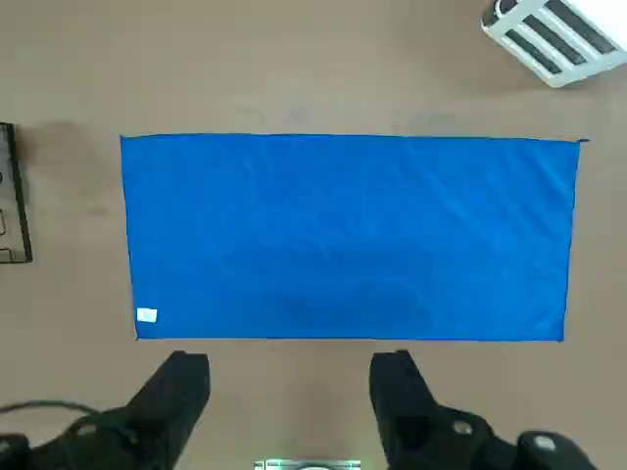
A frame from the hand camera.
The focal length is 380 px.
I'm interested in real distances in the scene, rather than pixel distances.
[INFO] the spot at pixel (560, 195)–the spot at pixel (146, 156) distance: 68.2 centimeters
[INFO] the spot at pixel (602, 18) distance from viewpoint: 44.0 centimeters
[INFO] lens-to-spot at pixel (612, 179) distance: 61.9 centimeters
[INFO] range to the spot at pixel (132, 61): 58.9 centimeters
[INFO] the spot at pixel (246, 434) → the spot at pixel (403, 220) length: 48.1 centimeters
[INFO] the spot at pixel (612, 179) ↔ the spot at pixel (602, 18) distance: 28.5 centimeters
[INFO] the spot at pixel (246, 434) depth estimate: 69.4 centimeters
[INFO] the spot at pixel (146, 156) z distance from camera: 61.0 centimeters
